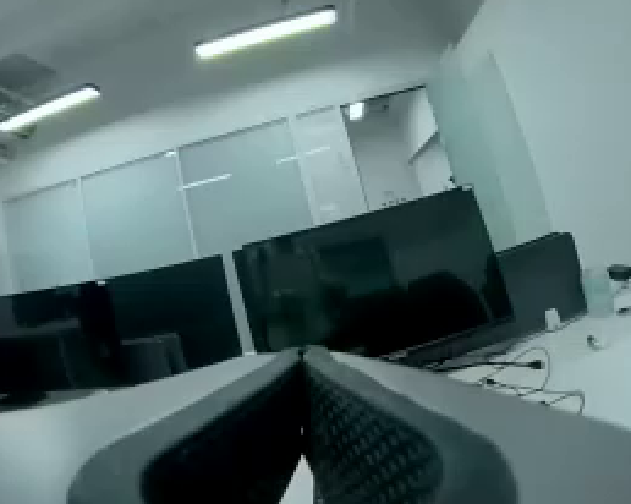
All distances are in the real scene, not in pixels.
The direct distance between pixel column 135, row 355 and pixel column 160, row 69 works out to 3.28 meters.
The camera's distance to pixel column 123, row 216 comes out to 3.46 meters.
The distance between the lens and pixel column 194, row 192 is 3.41 meters.
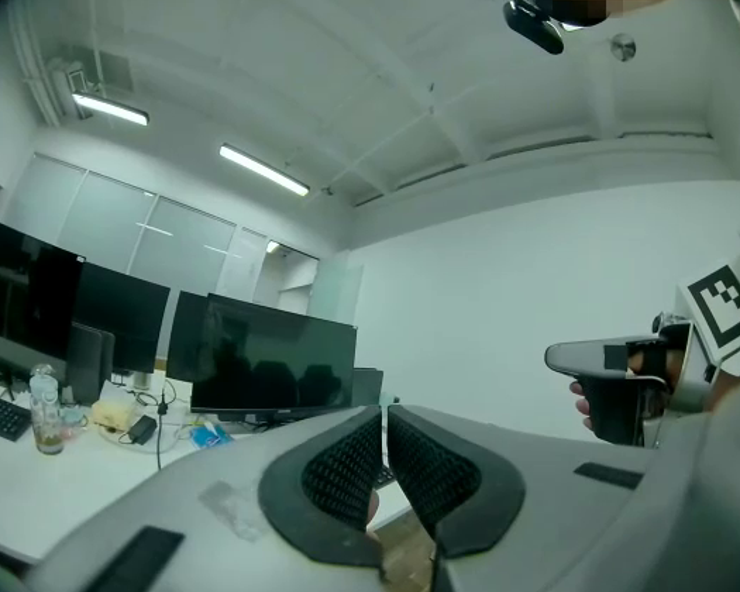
The direct distance between pixel column 317, row 293 and pixel column 551, row 430 works out to 3.18 meters.
The camera's distance to pixel column 546, row 261 comes out to 1.32 meters.
The distance between the lens and pixel column 230, row 433 is 0.57 meters.
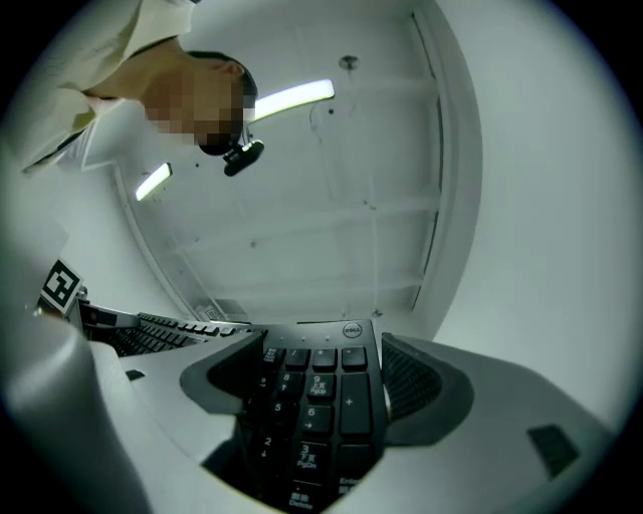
The direct distance between pixel column 316, row 221 and pixel column 282, row 225 works out to 0.53 meters.
The camera's distance to pixel column 282, row 225 comes out to 2.23 meters.
The distance between the lens and pixel column 283, row 303 is 3.21 meters.
